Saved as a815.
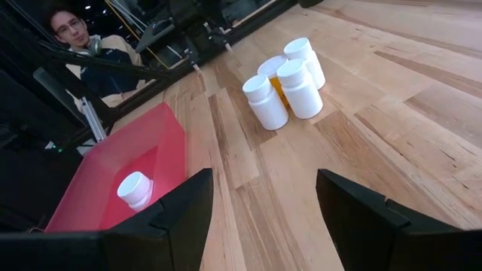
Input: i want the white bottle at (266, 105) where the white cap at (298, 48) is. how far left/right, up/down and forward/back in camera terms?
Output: 4.2 centimetres right, 7.6 centimetres up, 0.3 centimetres forward.
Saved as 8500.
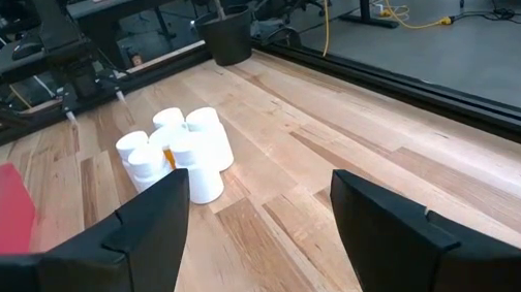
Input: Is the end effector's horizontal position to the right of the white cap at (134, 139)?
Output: Yes.
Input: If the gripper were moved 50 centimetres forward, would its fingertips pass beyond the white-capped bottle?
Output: Yes.
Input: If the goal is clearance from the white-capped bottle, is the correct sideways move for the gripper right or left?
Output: Right.
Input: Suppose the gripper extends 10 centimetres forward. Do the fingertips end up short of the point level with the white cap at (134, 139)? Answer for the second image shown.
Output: Yes.
